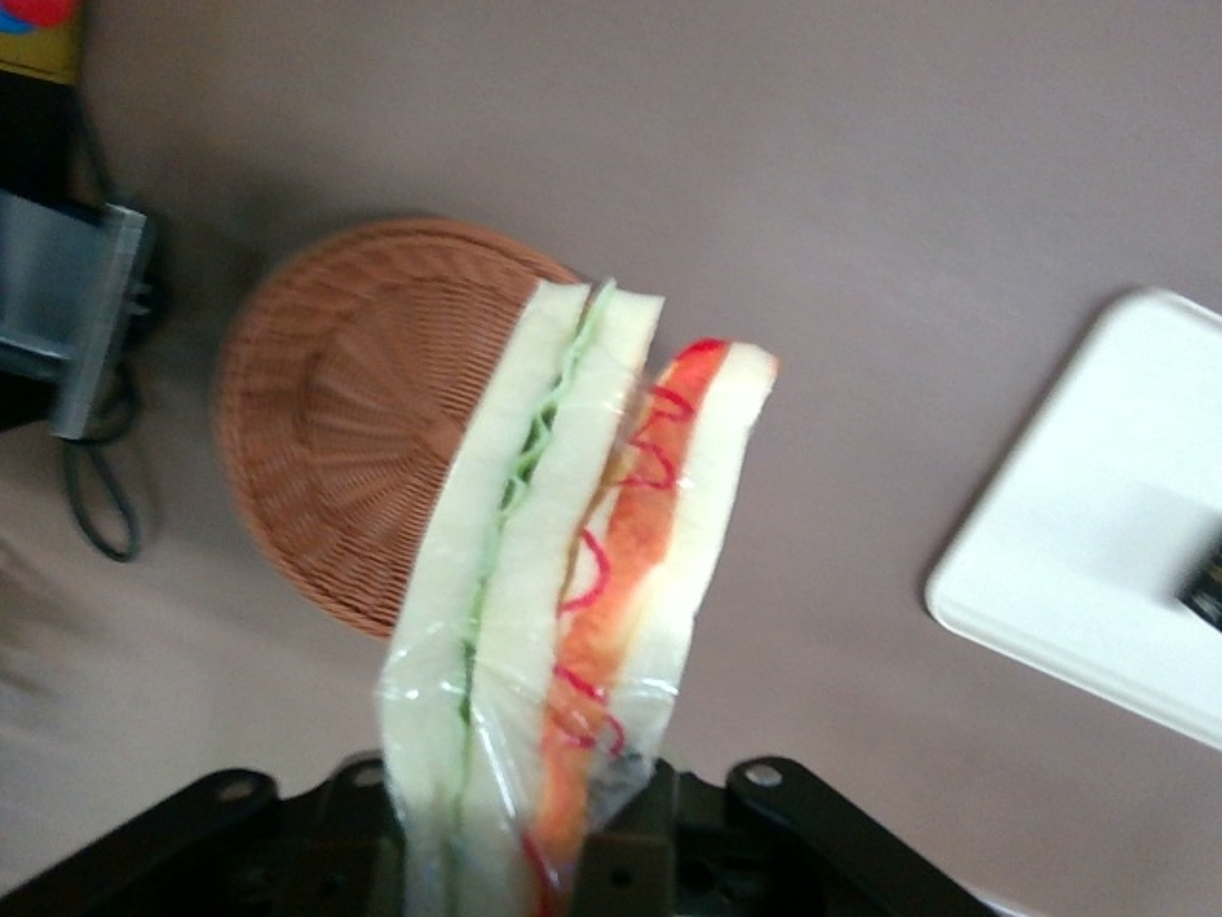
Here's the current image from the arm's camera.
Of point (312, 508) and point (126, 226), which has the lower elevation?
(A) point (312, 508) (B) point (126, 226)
A
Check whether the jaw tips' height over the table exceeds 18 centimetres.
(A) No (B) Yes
B
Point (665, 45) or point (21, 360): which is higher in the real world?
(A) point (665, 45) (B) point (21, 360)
B
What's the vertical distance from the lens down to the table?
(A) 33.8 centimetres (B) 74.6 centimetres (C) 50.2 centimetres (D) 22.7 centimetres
C
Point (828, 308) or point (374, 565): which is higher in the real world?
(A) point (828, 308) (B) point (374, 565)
B
